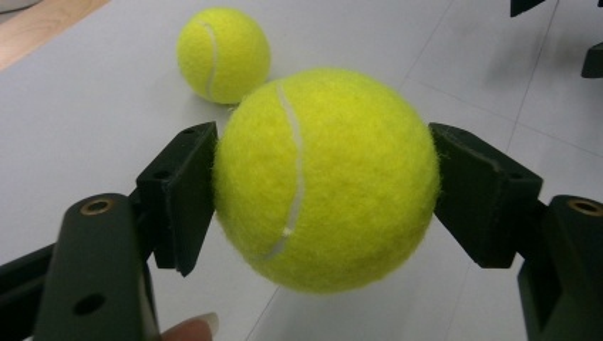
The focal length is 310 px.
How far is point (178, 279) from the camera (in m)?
0.179
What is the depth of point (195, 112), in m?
0.242
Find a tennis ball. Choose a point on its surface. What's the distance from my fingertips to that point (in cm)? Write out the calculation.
Where the fingertips would meet: at (314, 157), depth ≈ 10.8 cm
Tennis ball: at (327, 175), depth ≈ 7.8 cm
Forward = object depth - fingertip depth = 7.8 - 10.8 = -3.0 cm
Right of the fingertips ≈ 0.2 cm
Down from the fingertips ≈ 0.6 cm
Straight-line distance = √(forward² + right² + down²) = √((-3.0)² + 0.2² + 0.6²) = 3.1 cm
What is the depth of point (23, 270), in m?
0.066
